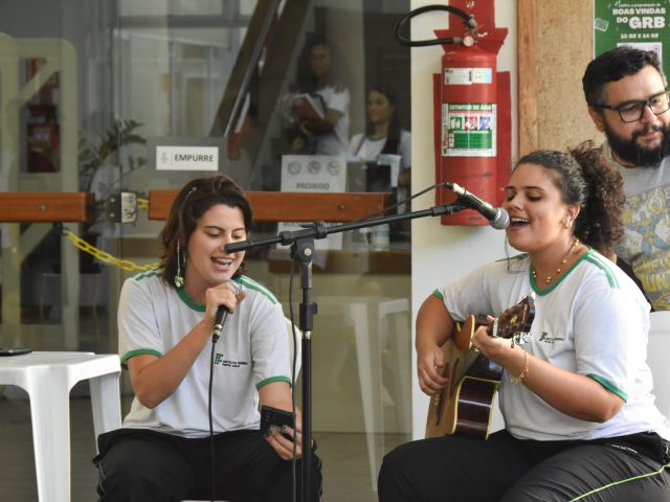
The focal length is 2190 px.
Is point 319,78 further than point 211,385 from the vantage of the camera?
Yes

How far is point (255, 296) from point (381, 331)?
2658mm

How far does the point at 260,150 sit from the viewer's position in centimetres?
846

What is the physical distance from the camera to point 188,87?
8.68 metres

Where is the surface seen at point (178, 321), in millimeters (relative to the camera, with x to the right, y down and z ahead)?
(-405, 183, 5677)

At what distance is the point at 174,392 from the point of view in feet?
18.1

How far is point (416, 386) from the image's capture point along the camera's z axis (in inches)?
290

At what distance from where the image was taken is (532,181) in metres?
5.23

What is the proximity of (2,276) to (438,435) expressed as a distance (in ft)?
12.5

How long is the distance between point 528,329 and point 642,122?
1177 millimetres

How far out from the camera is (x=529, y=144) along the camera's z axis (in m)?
7.08

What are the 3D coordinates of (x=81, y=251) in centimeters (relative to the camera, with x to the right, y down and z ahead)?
(-103, 0, 893)

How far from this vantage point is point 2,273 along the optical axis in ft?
30.1

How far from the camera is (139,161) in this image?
340 inches

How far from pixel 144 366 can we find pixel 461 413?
795mm

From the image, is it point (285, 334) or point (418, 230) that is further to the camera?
point (418, 230)

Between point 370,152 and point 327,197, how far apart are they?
39 centimetres

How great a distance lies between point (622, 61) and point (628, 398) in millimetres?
1204

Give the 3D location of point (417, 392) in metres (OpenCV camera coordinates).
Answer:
(0.28, 0.47, 7.35)

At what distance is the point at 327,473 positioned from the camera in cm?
823

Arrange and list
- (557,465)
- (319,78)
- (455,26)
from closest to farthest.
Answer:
(557,465) < (455,26) < (319,78)

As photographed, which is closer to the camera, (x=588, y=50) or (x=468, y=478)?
(x=468, y=478)

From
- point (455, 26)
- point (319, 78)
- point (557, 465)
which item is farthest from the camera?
point (319, 78)
